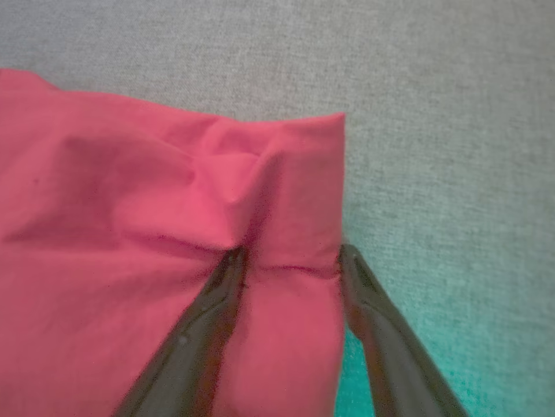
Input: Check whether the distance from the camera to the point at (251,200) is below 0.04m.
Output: No
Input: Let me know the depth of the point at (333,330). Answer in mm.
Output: Measured from the camera, the point at (333,330) is 87mm away.
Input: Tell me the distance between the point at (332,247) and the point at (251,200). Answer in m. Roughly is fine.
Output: The point at (332,247) and the point at (251,200) sit about 0.03m from each other.
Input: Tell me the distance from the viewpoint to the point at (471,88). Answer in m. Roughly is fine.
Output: From where the picture was taken, the point at (471,88) is about 0.11m away.
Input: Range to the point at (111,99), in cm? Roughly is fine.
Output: The point at (111,99) is at a depth of 12cm.
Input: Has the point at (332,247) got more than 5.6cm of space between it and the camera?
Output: Yes
